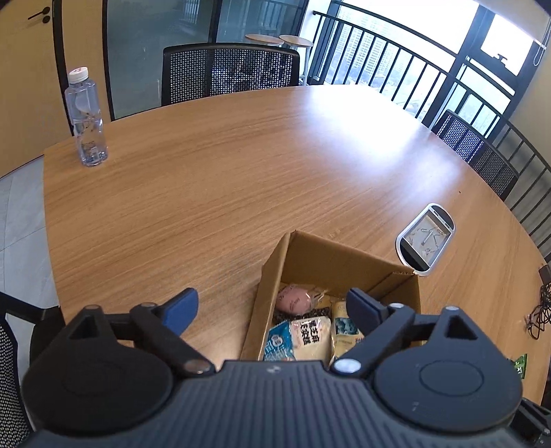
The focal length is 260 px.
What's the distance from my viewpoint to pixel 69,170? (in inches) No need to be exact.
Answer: Depth: 14 inches.
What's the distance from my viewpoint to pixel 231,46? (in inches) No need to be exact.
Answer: Depth: 25 inches.
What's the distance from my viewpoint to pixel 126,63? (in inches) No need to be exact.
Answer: Depth: 49 inches.
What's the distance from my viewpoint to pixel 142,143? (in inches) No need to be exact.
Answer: Depth: 17 inches.
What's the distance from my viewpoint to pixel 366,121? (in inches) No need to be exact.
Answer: Depth: 27 inches.
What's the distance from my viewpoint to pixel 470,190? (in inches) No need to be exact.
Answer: Depth: 24 inches.
